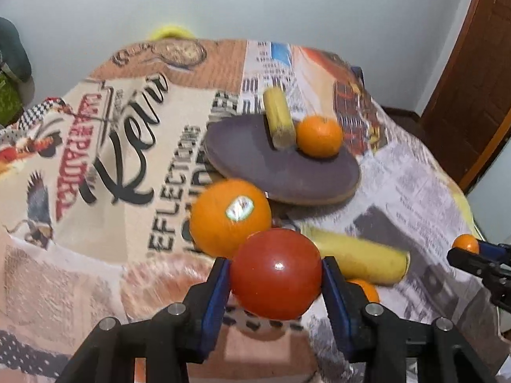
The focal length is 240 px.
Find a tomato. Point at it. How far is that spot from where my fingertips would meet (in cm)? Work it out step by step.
Where the fingertips would meet: pixel (276, 264), depth ≈ 13.1 cm
Tomato: pixel (277, 266), depth ≈ 10.1 cm
Forward = object depth − fingertip depth = 10.1 − 13.1 = -3.0 cm
Right of the fingertips ≈ 0.0 cm
Down from the fingertips ≈ -0.7 cm
Distance = √(forward² + right² + down²) = √((-3.0)² + 0.0² + (-0.7)²) = 3.1 cm
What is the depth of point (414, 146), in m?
0.399
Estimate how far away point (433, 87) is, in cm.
167.2
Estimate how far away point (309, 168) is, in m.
0.294
